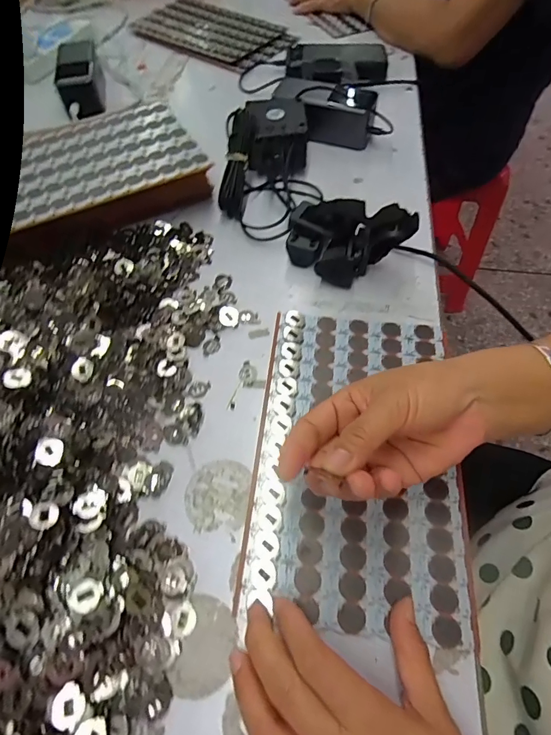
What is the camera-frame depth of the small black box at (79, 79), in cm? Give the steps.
Edge pixels: (68, 42), (90, 117)
Real size across the line of sight ≈ 11.7 cm
Apparent size = √((90 - 68)² + (117 - 42)²) = 78 px
Focal length ≈ 410 px
Depth = focal length · real size / apparent size = 410 · 11.7 / 78 = 61.5 cm
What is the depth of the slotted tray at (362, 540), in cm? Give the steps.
Edge pixels: (354, 319), (354, 636)
Real size across the line of sight ≈ 25.2 cm
Apparent size = 636 - 319 = 317 px
Depth = focal length · real size / apparent size = 410 · 25.2 / 317 = 32.6 cm
